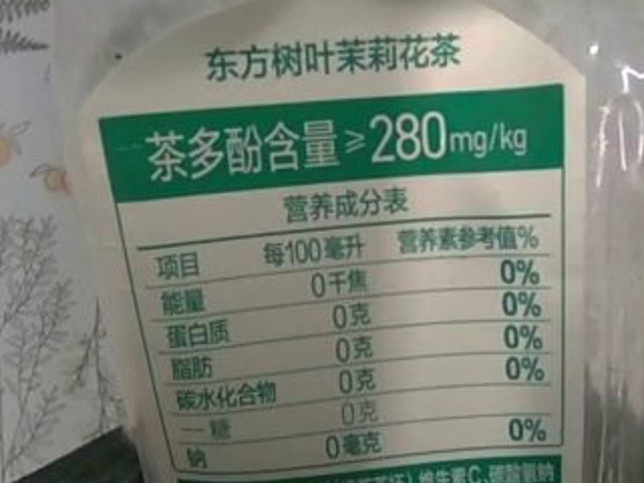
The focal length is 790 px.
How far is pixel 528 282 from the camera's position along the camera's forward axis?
0.07 meters

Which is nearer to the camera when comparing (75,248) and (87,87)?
(87,87)

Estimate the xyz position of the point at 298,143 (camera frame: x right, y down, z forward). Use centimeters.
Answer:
(-0.2, -0.8, 6.9)

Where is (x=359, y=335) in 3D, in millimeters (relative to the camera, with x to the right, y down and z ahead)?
(4, 9, 72)

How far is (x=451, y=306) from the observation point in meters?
0.07

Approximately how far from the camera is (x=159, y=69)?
67mm

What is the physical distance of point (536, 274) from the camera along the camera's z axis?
0.07 m

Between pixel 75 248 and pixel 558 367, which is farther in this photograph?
pixel 75 248

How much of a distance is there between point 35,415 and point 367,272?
0.30 meters

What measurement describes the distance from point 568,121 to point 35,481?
6.6 cm

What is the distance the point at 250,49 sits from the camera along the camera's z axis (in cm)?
6.7

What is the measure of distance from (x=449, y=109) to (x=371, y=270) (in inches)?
0.62

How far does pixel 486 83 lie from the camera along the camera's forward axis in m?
0.07

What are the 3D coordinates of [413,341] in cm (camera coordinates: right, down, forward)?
(0.9, 0.9, 7.2)

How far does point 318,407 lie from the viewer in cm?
7.4

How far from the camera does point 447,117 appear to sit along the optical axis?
68mm

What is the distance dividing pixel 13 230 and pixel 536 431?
1.020 ft

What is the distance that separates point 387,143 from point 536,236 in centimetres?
1.6

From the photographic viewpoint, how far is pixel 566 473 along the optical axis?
7.4 centimetres
